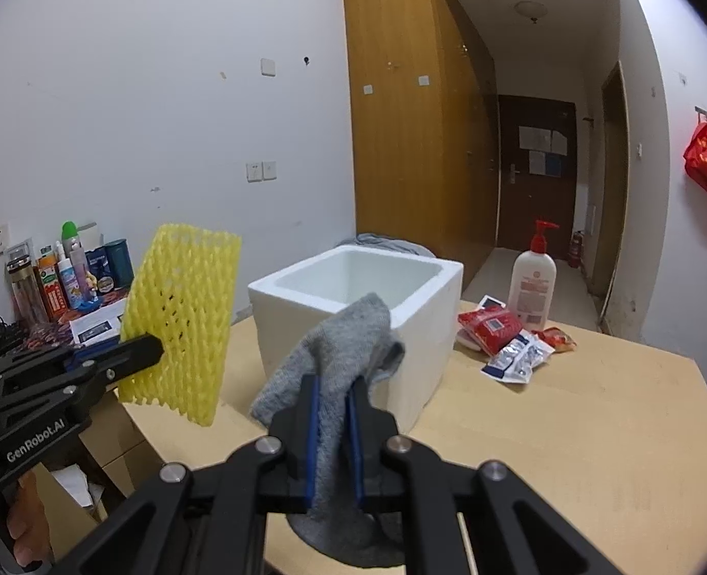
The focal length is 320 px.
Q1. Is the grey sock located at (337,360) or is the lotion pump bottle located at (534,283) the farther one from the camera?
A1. The lotion pump bottle

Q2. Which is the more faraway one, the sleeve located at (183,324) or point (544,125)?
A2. Point (544,125)

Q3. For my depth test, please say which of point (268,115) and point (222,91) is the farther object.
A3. Point (268,115)

